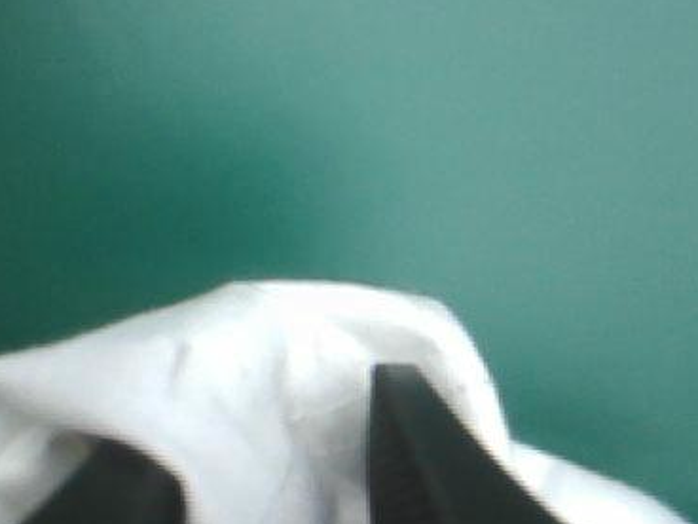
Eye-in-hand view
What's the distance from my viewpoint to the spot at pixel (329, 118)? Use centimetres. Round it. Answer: 13
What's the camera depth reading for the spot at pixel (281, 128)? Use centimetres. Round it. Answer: 13
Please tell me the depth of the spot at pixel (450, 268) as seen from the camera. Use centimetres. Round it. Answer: 14
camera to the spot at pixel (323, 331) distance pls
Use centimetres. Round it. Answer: 12
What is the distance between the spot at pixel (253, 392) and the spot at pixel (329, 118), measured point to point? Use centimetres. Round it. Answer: 4
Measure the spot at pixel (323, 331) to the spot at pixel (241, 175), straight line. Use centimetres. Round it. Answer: 3
